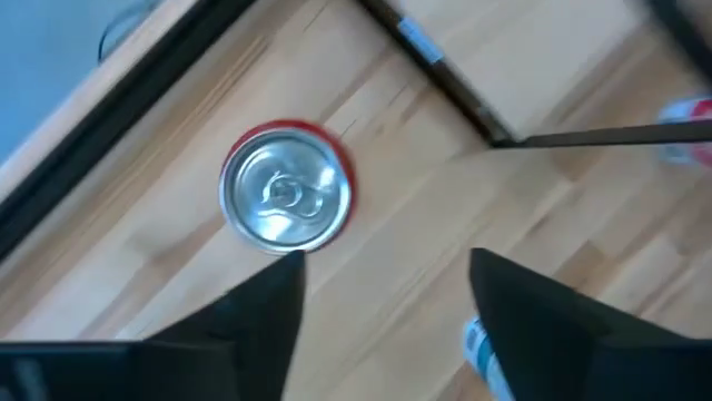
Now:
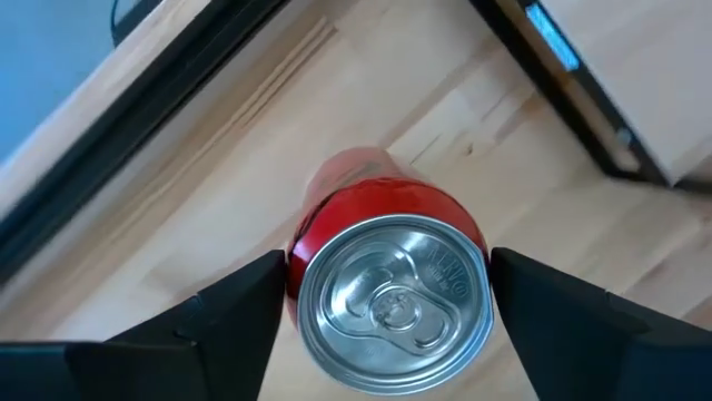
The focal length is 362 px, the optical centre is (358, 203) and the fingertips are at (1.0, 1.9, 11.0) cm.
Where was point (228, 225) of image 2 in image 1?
[191, 198]
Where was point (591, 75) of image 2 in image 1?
[449, 64]
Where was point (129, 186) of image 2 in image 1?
[112, 169]
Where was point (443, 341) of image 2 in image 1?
[319, 212]
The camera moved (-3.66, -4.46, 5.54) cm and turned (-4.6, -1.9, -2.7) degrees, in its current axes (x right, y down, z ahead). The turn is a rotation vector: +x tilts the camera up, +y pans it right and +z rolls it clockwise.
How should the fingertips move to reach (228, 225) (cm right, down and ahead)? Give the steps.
In image 1: (191, 198)
Lens distortion: small
Corrected for the turn = (191, 198) rotated by (4.6, 1.9, 2.7) degrees = (206, 162)
Parallax in y = 162 - 225 = -63 px
Pixels from centre = 162 - 203 = -41 px
Depth = (focal length * move down - pixels from centre * move ahead) / parallax = (362 * (-4.46) - (-41) * 5.54) / (-63) = (-1614.52 - (-227.14)) / (-63) = -1387.38 / (-63) = 22.0 cm
Right of the camera = (x - centre x) * depth / focal length = (228 - 358) * 22.0 / 362 = -7.9 cm
Down from the camera = (y - centre y) * depth / focal length = (225 - 203) * 22.0 / 362 = 1.3 cm
From the fingertips = (right, down, depth) - fingertips = (-7.9, 1.3, 22.0) - (1.0, 1.9, 11.0) = (-8.9, -0.6, 11.0) cm
If I closed now, would that point be between the fingertips? no
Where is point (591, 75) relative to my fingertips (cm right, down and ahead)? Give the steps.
In image 1: (449, 64)
Lens distortion: small
Corrected for the turn = (449, 64) rotated by (4.6, 1.9, 2.7) degrees = (473, 33)
Parallax in x = 473 - 591 = -118 px
Pixels from centre = 473 - 358 = 115 px
Depth = (focal length * move right - pixels from centre * move ahead) / parallax = (362 * (-3.66) - 115 * 5.54) / (-118) = (-1324.92 - 637.1) / (-118) = -1962.02 / (-118) = 16.6 cm
Right of the camera: about 10.8 cm
Down from the camera: about -6.0 cm
From the fingertips = (right, down, depth) - fingertips = (10.8, -6.0, 16.6) - (1.0, 1.9, 11.0) = (9.8, -7.9, 5.6) cm
If I closed now, would that point be between the fingertips? no
